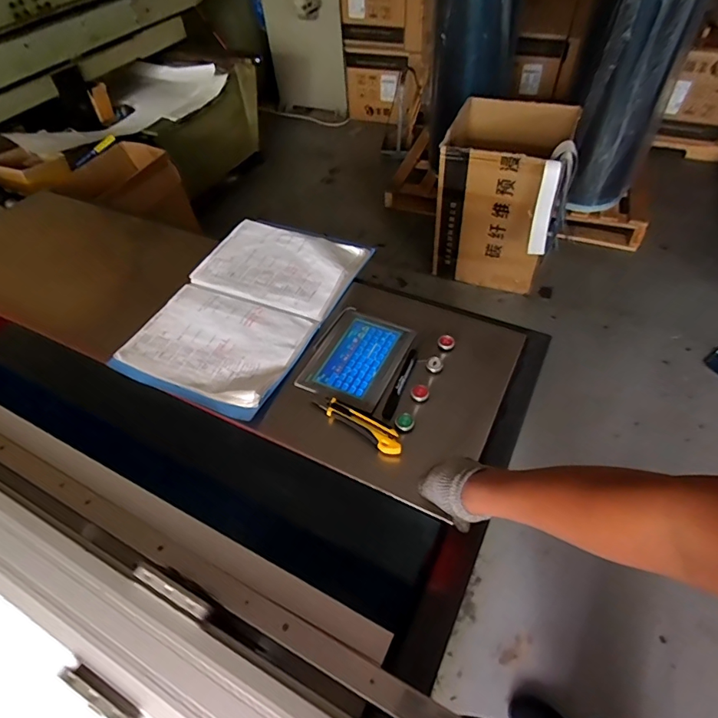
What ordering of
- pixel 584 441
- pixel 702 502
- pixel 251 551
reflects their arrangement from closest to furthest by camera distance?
1. pixel 702 502
2. pixel 251 551
3. pixel 584 441

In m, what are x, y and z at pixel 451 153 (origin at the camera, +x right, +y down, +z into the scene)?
(0.324, -0.721, 1.587)

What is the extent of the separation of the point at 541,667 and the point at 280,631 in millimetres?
965

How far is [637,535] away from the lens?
1.080 feet

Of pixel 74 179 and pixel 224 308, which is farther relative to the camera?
pixel 74 179

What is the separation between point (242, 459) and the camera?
662 millimetres

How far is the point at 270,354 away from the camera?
0.796 metres

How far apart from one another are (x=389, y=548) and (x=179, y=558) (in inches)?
10.05

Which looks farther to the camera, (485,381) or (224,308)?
(224,308)

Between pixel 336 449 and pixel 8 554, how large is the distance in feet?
1.351

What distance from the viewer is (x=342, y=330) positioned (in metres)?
0.834

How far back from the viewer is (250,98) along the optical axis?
2.494 m

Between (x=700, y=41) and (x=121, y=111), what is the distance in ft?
8.884

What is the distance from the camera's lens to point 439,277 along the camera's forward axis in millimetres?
1949

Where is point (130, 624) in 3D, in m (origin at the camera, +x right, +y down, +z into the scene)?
(-0.231, 0.268, 0.458)

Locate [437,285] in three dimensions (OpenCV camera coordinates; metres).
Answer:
(0.339, -0.316, 1.955)

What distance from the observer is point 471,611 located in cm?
118.7

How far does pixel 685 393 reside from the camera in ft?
5.006

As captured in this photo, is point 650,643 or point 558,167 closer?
point 650,643

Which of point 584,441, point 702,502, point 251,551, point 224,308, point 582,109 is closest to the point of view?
point 702,502

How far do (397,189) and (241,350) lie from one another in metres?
1.712

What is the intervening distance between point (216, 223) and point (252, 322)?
177.1 cm

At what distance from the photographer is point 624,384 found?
1.560 m
